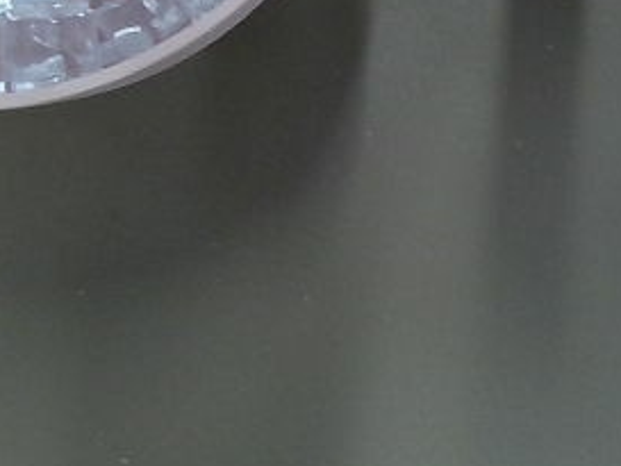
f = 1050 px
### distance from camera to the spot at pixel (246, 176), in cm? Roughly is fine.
34

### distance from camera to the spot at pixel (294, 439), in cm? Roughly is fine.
34

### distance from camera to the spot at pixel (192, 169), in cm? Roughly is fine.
34

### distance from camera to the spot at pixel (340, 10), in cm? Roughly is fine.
34

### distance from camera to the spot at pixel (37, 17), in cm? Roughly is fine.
28

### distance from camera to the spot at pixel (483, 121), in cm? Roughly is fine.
34

